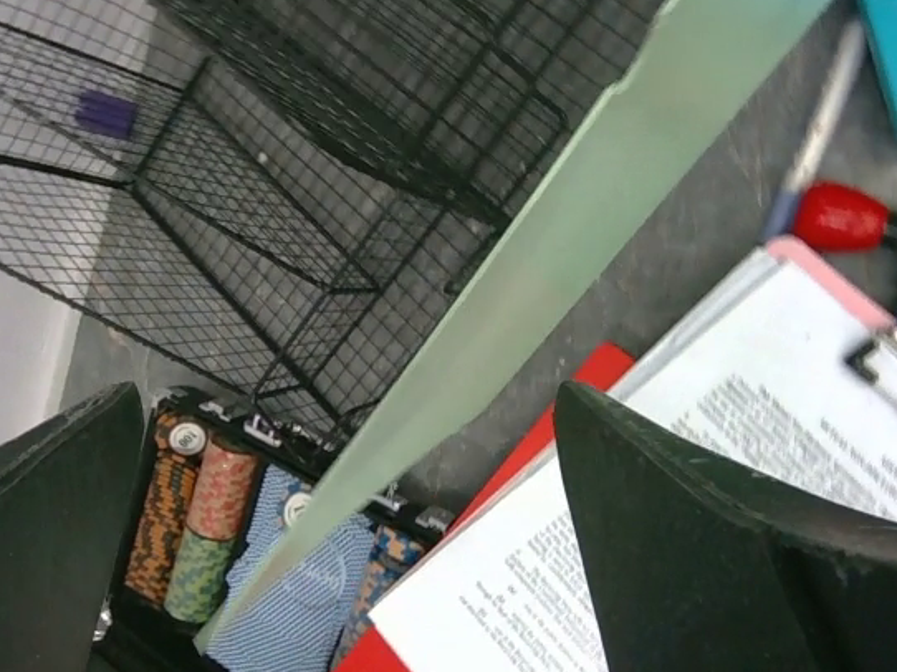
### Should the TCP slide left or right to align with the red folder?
Right.

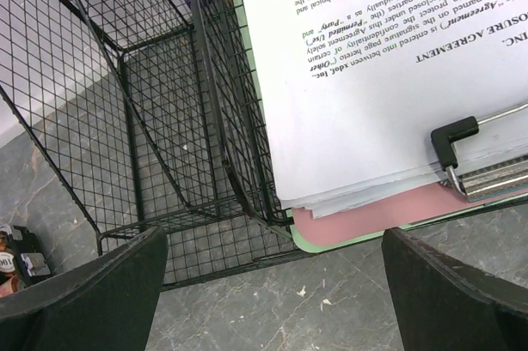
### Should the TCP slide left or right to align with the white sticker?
Left.

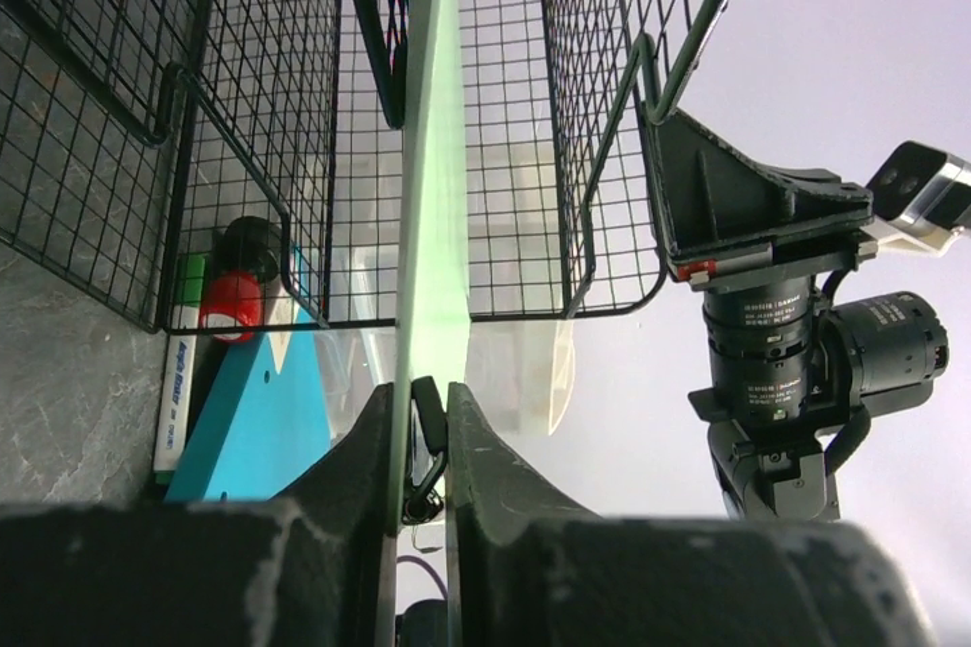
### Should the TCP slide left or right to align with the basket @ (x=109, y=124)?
Left.

